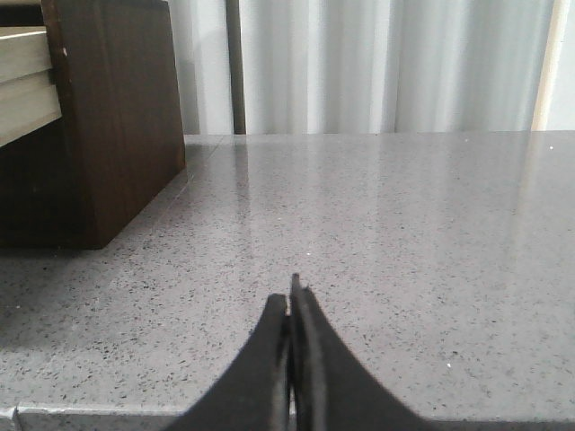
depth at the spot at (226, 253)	0.373 m
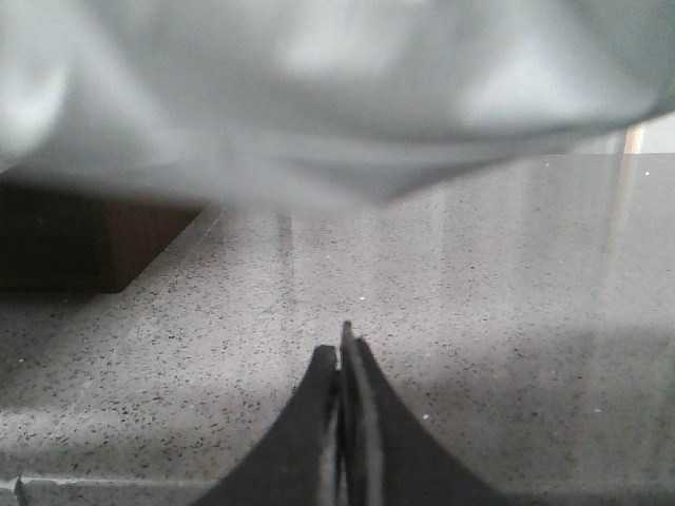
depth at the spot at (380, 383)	0.093 m
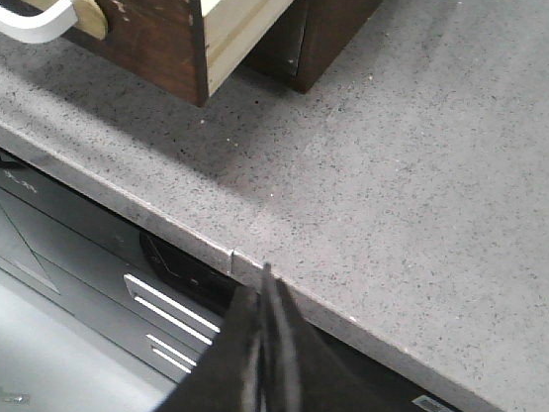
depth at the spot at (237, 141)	0.410 m
